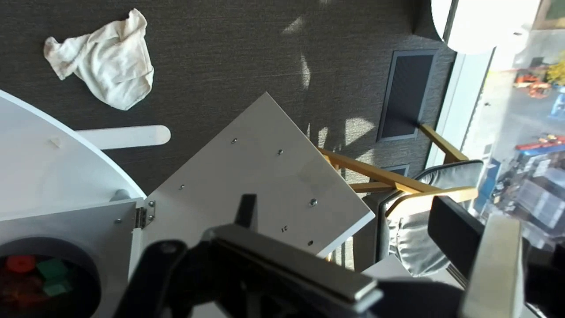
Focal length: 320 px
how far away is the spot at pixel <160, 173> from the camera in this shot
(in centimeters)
That's 138.5 centimeters.
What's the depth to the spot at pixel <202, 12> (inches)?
I'd estimate 44.4 inches.
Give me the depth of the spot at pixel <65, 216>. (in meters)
It's roughly 0.467 meters from the lens.
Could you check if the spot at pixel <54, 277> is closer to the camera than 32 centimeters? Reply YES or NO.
NO
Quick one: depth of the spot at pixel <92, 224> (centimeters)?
It's roughly 48.6 centimeters from the lens.
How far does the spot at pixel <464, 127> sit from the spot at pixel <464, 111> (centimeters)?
10.6 centimeters or so.
